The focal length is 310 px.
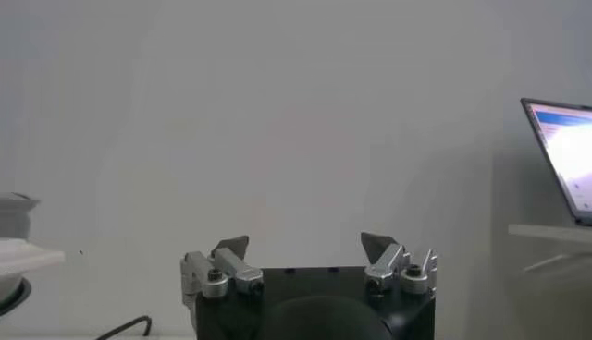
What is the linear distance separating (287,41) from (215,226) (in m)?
0.371

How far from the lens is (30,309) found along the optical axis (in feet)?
1.538

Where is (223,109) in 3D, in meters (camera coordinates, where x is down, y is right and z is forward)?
(-0.119, -0.134, 0.547)

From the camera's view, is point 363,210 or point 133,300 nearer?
point 133,300

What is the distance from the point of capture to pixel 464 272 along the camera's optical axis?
0.614 metres

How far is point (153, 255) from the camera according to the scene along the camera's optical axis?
506 mm

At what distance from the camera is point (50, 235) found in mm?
481

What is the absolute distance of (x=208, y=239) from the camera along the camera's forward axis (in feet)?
1.723

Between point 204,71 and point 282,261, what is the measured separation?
36.7 cm

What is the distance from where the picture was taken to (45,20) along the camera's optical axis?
49.8cm

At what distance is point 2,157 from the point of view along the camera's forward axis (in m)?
0.481

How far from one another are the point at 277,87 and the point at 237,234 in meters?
0.279

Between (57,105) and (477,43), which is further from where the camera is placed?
(477,43)

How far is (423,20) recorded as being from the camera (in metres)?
0.656

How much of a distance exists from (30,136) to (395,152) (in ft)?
2.101

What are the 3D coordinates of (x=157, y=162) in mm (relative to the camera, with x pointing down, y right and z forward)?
(-23, -240, 519)
